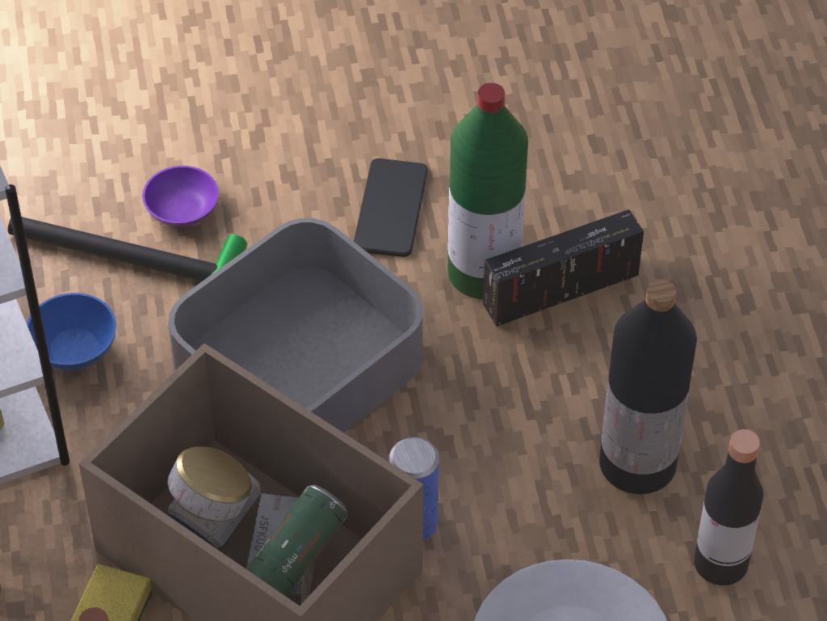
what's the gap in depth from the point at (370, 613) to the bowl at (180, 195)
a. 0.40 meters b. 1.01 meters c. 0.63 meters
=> a.
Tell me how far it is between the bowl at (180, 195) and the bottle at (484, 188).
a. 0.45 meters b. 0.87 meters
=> a.
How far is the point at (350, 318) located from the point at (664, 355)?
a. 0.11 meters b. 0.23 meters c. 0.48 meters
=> c.
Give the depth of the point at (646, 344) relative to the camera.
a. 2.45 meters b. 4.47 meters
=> a.
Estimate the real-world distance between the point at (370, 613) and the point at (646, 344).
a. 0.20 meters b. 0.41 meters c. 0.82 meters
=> b.
